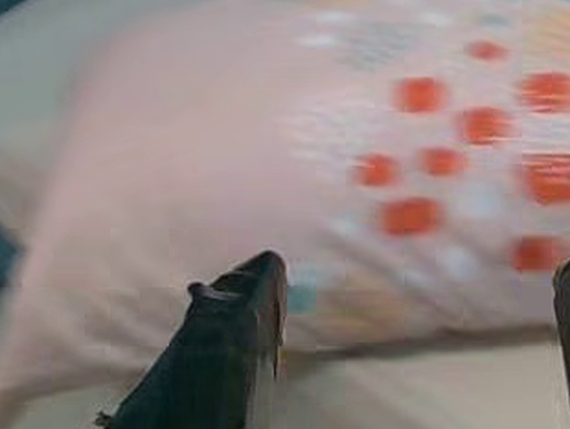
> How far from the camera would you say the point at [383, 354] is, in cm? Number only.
51.0
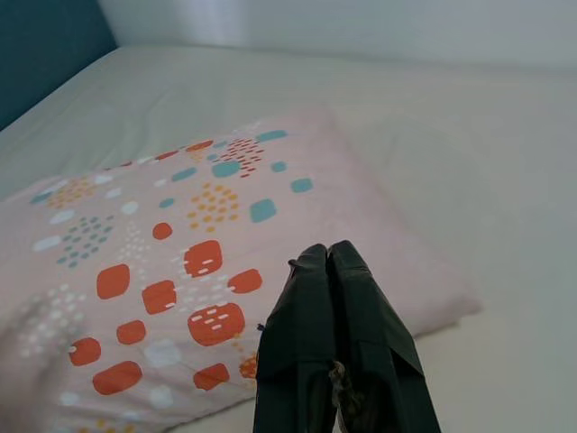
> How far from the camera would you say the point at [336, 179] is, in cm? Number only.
39.1
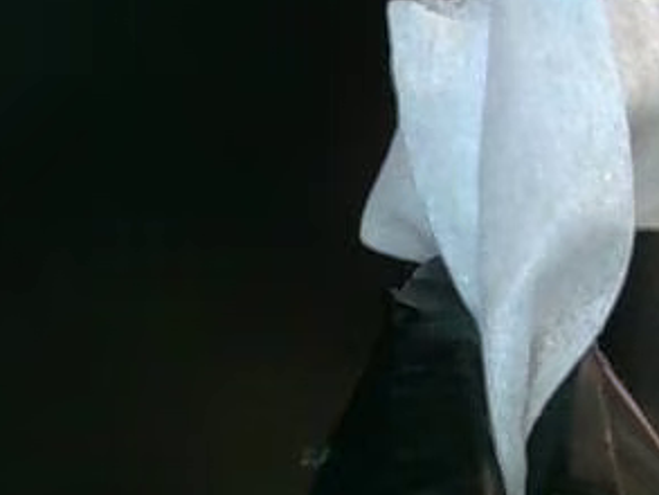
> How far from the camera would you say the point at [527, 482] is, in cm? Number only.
7.0
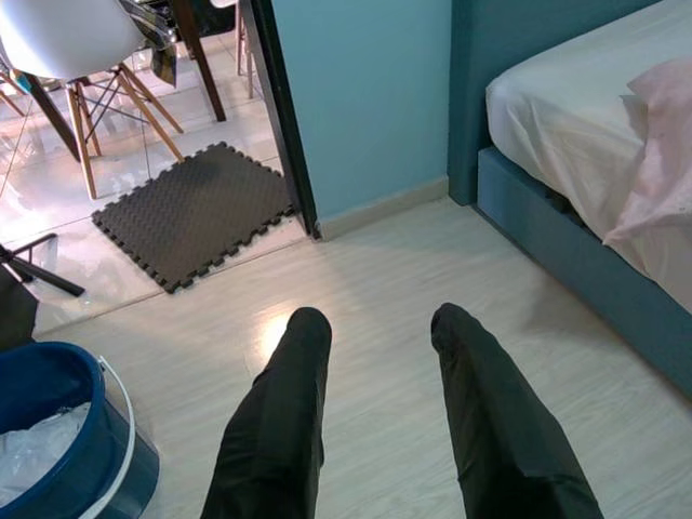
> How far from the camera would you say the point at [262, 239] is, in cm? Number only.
127.4
